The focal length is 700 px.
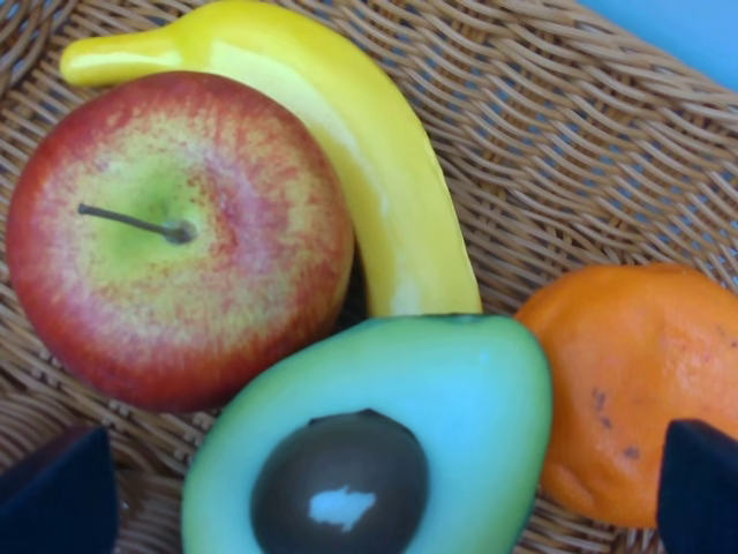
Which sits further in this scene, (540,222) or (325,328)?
(540,222)

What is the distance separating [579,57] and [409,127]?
0.050 meters

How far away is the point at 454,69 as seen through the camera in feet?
0.687

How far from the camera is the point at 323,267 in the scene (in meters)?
0.154

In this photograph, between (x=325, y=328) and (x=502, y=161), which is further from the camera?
(x=502, y=161)

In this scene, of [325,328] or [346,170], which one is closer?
[325,328]

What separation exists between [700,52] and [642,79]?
0.046m

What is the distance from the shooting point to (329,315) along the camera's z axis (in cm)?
16.1

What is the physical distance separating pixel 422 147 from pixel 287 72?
0.042m

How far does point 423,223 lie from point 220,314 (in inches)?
2.66

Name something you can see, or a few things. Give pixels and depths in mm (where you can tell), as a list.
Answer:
- yellow banana [369, 185]: 189 mm
- halved avocado [379, 440]
- red apple [172, 232]: 145 mm
- orange [612, 392]: 167 mm

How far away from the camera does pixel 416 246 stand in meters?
0.188

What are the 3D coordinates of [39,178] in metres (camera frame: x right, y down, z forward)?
(-0.067, -0.020, 0.143)

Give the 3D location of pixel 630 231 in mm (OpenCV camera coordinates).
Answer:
(82, -15, 226)

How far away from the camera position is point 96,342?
0.142m

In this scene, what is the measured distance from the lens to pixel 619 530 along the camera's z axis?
0.739 ft

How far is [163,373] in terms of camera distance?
0.144 meters

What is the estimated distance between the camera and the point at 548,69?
20.1 centimetres
